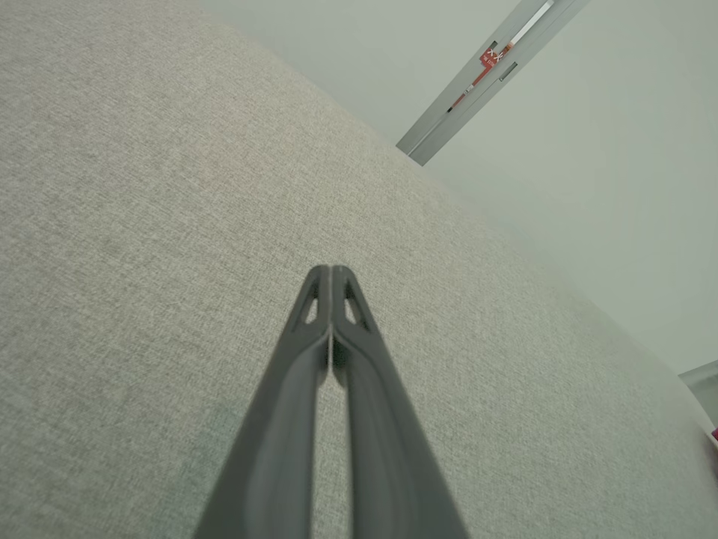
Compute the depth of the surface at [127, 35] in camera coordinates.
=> 235 mm, roughly.
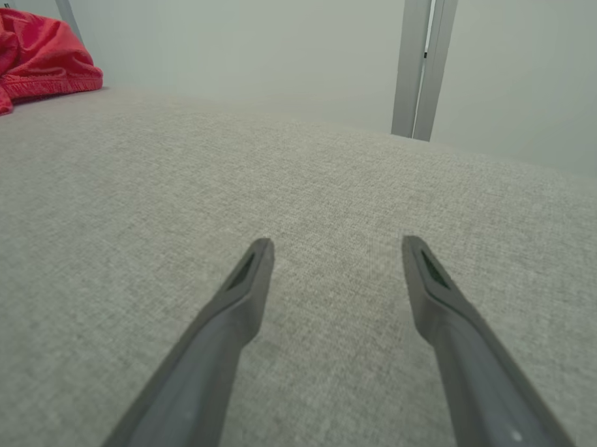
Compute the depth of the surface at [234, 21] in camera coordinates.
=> 650 mm, roughly.
